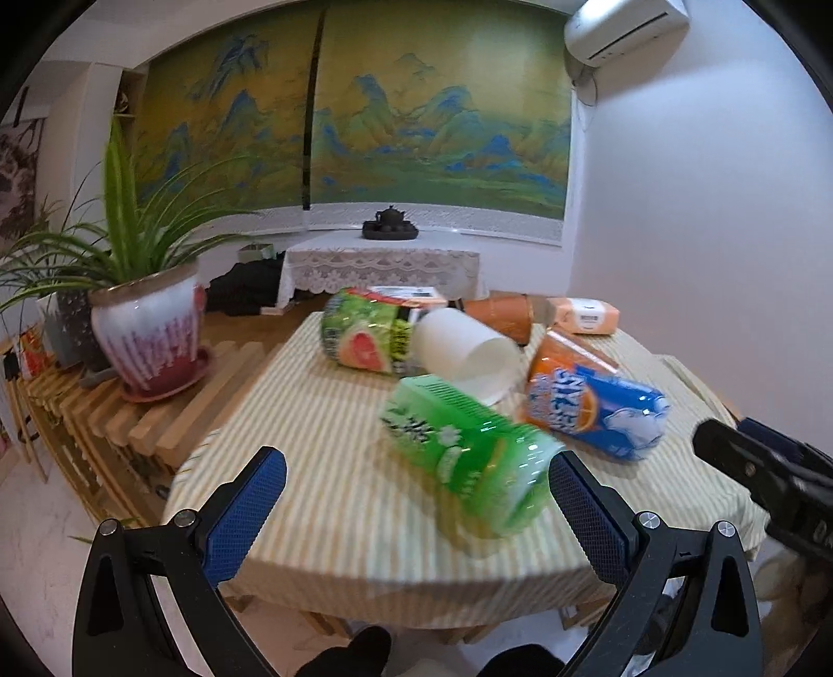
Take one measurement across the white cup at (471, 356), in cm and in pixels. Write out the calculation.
Physical span: about 11.2 cm
Opposite edges: (415, 325), (514, 381)
Span in the image = sqrt((514 - 415)^2 + (381 - 325)^2) = 114 px
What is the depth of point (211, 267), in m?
1.732
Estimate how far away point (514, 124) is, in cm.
138.4
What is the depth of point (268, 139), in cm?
139.6
